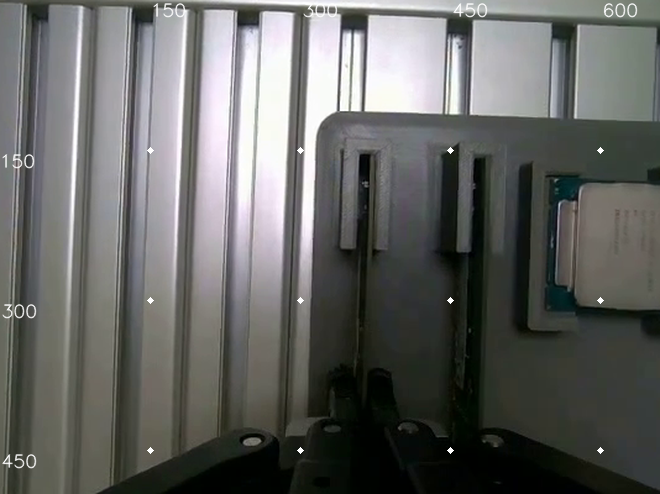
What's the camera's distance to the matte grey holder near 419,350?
0.172 meters
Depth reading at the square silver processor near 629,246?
0.160 meters
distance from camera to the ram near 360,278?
0.170 meters
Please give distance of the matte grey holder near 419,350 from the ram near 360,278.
0.033 meters
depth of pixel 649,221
0.160 meters
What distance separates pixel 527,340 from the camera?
0.173 meters
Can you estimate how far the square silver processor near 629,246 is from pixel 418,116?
0.082 meters
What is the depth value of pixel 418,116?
0.174 meters
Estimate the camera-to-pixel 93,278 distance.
0.181 meters
